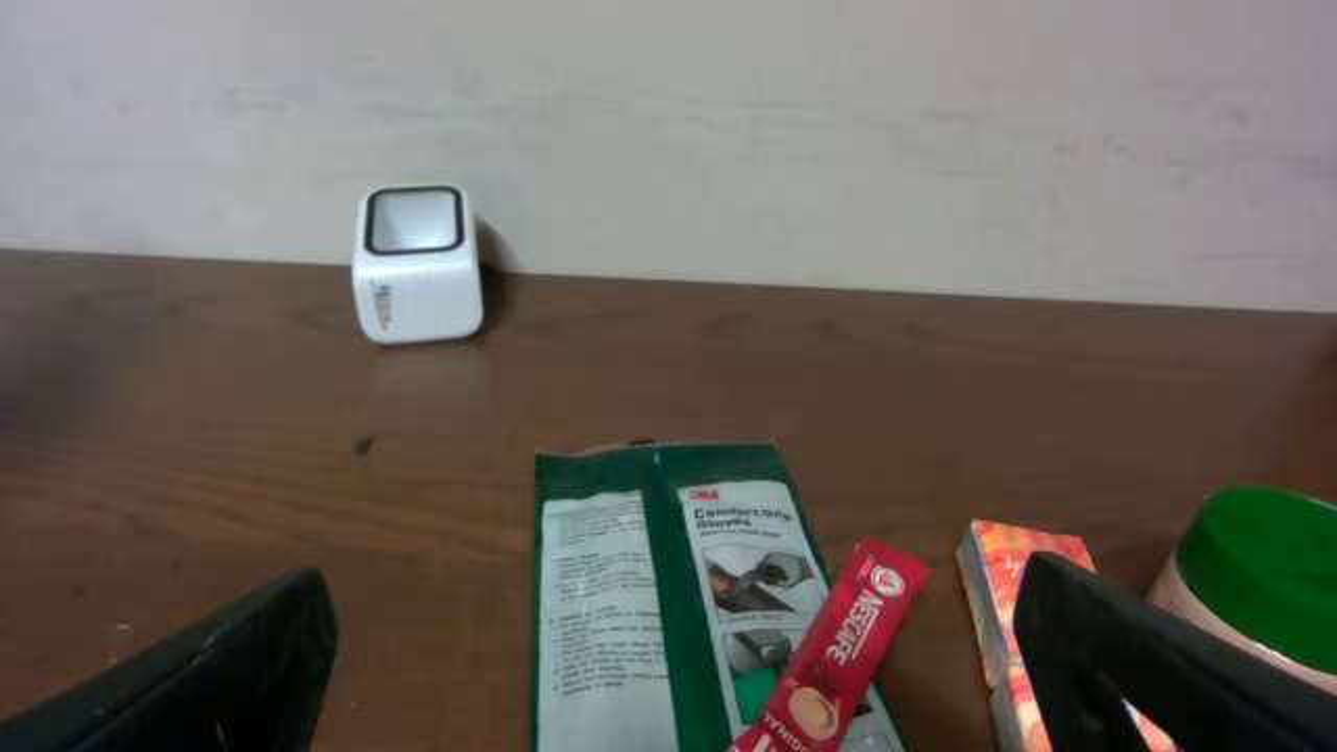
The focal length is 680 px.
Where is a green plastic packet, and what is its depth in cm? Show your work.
Location: (679, 567)
Endpoints: (535, 598), (824, 598)
Size in pixels = 824 - 535 = 289 px
Actual size: about 12.6 cm
Depth = focal length * actual size / size in pixels = 680 * 12.6 / 289 = 29.6 cm
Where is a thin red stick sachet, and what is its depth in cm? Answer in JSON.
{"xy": [819, 692], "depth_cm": 24.5}
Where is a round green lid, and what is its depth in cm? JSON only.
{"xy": [1260, 539], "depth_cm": 23.3}
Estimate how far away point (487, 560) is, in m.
0.327
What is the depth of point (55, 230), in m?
0.652
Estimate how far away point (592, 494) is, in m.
0.353
